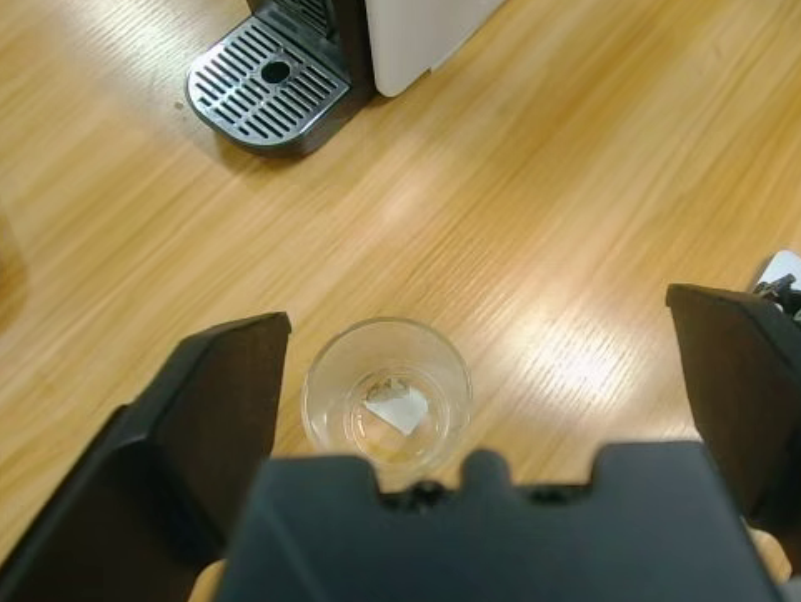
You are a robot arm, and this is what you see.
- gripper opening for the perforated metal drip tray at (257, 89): 8.5 centimeters
